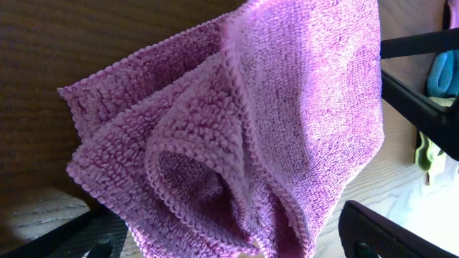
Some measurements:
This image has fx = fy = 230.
> What distance along the pointing axis separates the jaws from the cloth at column 443, row 75? A rough figure will do.
0.29 m.
> How far is the cloth at column 443, row 75 laterally from where the fingertips are? A rough figure will do.
Right 0.33 m.
